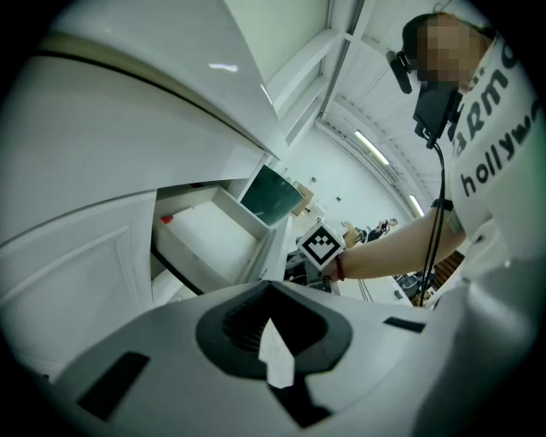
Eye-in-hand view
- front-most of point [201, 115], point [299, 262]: point [201, 115]
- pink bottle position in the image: not in this picture
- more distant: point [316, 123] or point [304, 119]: point [316, 123]
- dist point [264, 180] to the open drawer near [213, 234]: 63cm
